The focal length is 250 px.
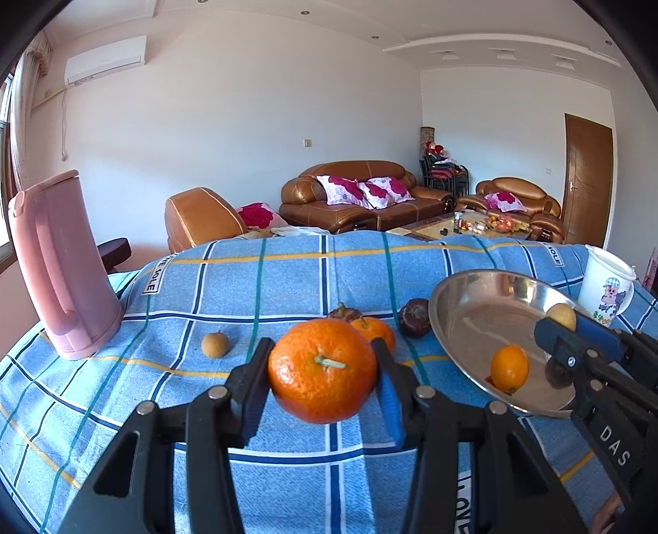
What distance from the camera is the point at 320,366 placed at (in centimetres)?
8.8

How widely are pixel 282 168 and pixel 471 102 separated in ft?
11.052

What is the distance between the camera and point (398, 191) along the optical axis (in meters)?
2.744

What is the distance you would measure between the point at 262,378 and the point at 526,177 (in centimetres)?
432.0

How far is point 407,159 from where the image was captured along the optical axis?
11.841 ft

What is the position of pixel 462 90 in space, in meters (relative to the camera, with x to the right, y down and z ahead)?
(2.351, -3.177, 2.794)

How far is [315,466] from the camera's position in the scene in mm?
134

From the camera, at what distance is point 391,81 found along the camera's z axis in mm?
2906

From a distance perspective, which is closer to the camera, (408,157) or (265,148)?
(265,148)

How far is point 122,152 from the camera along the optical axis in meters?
1.442

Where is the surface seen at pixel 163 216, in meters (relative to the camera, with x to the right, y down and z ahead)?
(-1.438, -0.588, 1.903)

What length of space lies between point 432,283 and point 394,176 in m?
3.270

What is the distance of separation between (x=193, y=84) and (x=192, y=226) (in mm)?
1757

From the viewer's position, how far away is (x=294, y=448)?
147 mm

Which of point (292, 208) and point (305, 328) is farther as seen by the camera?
point (292, 208)

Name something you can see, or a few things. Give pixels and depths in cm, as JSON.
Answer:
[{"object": "blue checked cloth", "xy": [263, 288], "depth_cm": 29.5}, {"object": "big mandarin", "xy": [323, 370], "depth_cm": 8.7}]

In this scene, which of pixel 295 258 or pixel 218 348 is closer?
pixel 218 348

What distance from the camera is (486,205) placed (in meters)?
2.637
